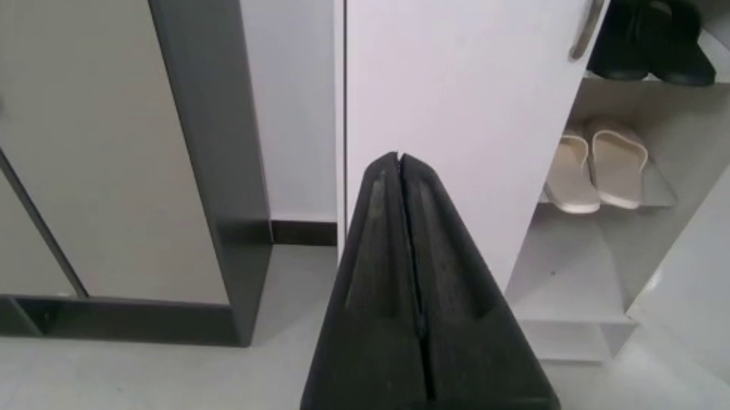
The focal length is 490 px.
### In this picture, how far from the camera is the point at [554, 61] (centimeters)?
The point at [554, 61] is at a depth of 48.9 cm.

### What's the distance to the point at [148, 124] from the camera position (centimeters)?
Relative to the camera, the point at [148, 124] sits at a depth of 56.1 cm.

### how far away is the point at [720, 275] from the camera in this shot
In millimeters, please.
The distance between the lens and the point at [720, 275] is 687 mm.

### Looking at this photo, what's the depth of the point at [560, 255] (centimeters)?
The depth of the point at [560, 255] is 92.2 cm.

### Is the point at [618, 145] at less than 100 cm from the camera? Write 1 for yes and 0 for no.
1

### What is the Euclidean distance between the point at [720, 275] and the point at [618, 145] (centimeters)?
Measured point to point, the point at [720, 275] and the point at [618, 145] are 23.2 cm apart.

